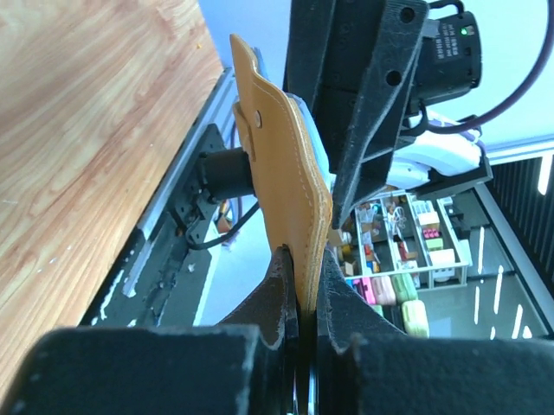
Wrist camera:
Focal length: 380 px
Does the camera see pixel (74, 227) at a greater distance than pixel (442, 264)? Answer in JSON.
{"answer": false}

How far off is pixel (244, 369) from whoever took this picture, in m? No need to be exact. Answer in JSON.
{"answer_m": 0.03}

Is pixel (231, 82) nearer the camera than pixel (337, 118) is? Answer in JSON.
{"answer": false}

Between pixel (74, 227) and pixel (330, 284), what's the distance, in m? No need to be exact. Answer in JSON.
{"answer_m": 0.24}

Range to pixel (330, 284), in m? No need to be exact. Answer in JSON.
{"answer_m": 0.10}

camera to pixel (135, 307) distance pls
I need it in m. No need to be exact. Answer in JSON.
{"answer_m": 0.33}

